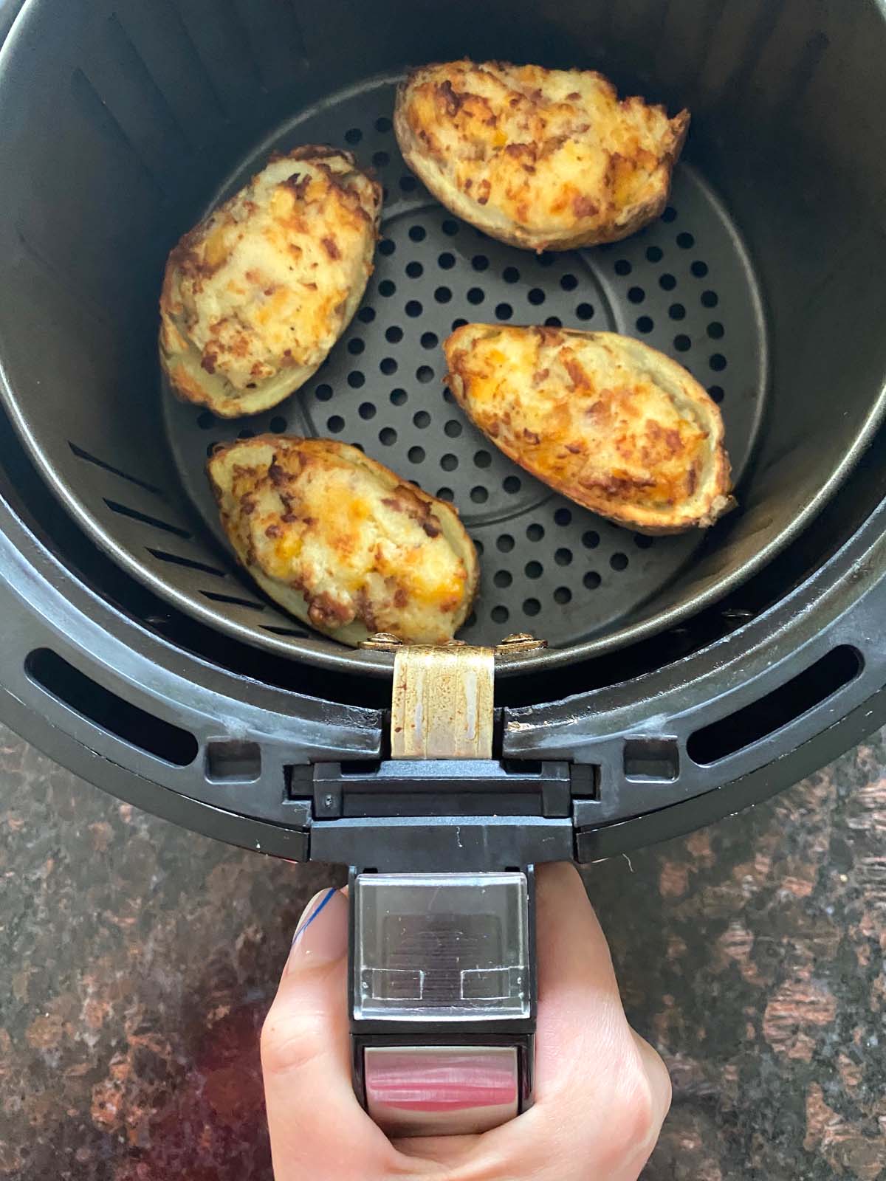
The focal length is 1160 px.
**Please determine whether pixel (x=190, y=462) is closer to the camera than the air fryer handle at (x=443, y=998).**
No

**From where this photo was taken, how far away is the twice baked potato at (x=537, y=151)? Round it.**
40 centimeters

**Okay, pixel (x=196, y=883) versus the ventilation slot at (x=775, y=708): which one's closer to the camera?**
The ventilation slot at (x=775, y=708)

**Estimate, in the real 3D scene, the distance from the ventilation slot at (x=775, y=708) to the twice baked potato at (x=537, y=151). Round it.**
21 centimeters

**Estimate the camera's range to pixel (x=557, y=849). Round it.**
28 centimeters

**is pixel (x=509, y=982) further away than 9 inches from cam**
Yes

